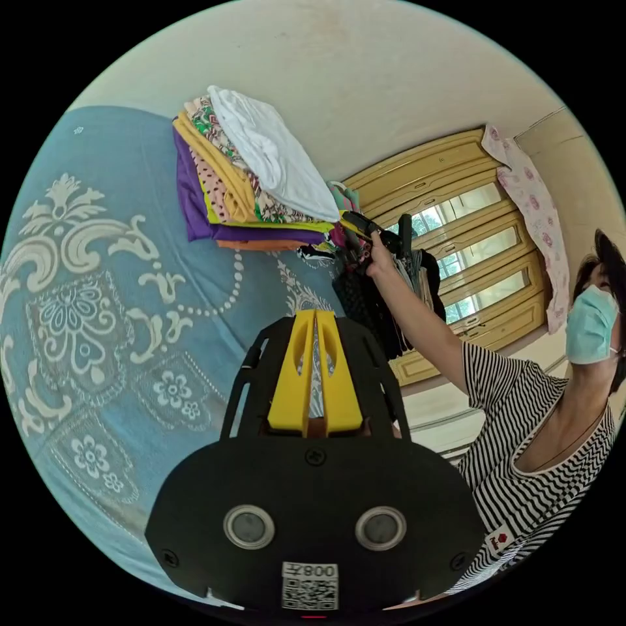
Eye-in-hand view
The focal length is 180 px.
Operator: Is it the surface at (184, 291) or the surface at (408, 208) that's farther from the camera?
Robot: the surface at (408, 208)
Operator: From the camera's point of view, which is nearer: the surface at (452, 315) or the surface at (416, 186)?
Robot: the surface at (416, 186)
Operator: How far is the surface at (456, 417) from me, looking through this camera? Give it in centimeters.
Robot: 152.8 cm
